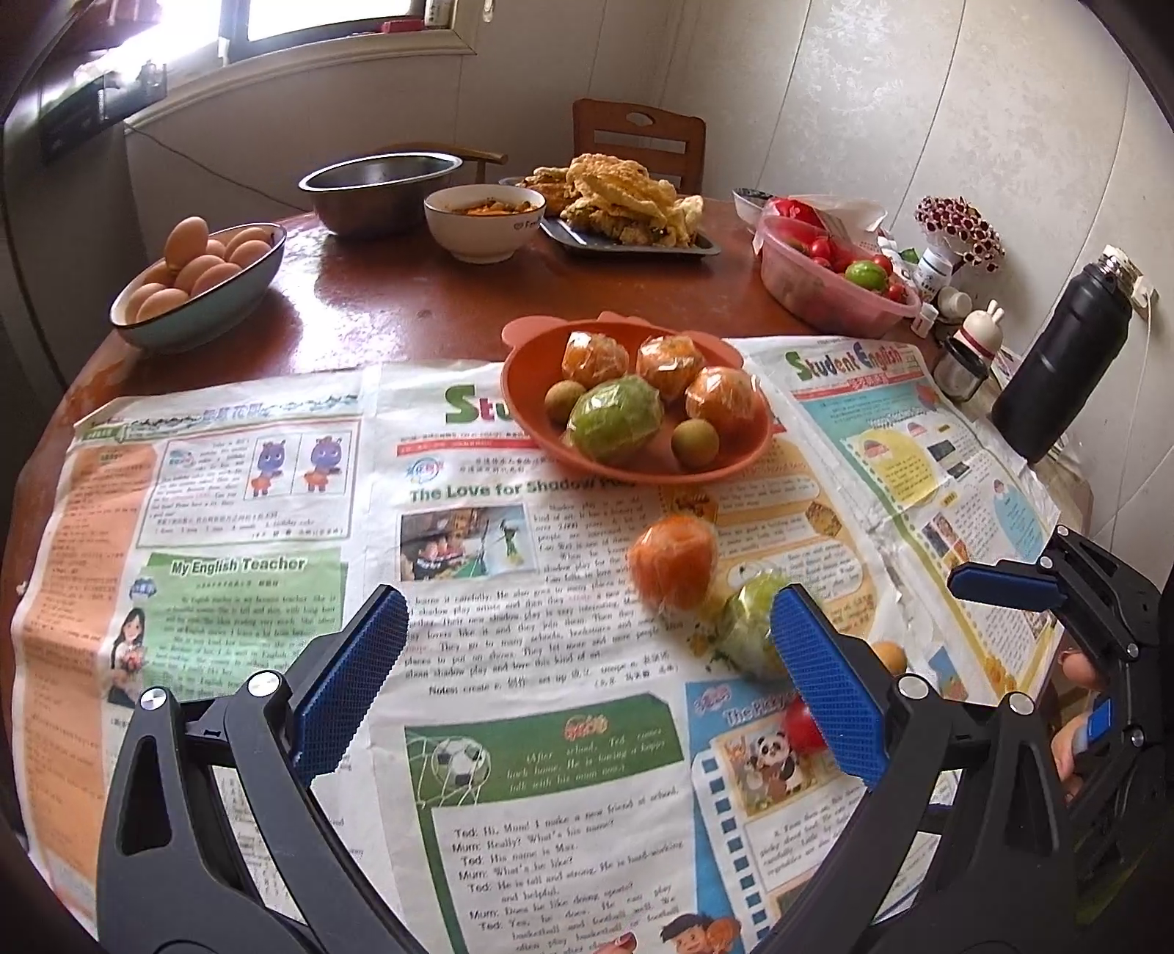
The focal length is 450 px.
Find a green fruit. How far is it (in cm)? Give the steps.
Position in the image: (617, 415)
Edge pixels: (592, 388), (637, 450)
Size in pixels = √((637 − 592)² + (450 − 388)²) = 77 px
Actual size ≈ 3.6 cm
Distance from the camera = focal length × actual size / size in pixels = 450 × 3.6 / 77 = 21.0 cm
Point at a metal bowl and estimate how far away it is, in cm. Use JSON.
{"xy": [368, 197], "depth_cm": 34.3}
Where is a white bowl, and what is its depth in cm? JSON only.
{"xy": [483, 240], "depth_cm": 35.0}
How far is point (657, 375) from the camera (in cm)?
26.1
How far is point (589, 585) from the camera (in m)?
0.195
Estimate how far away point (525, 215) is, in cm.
34.3
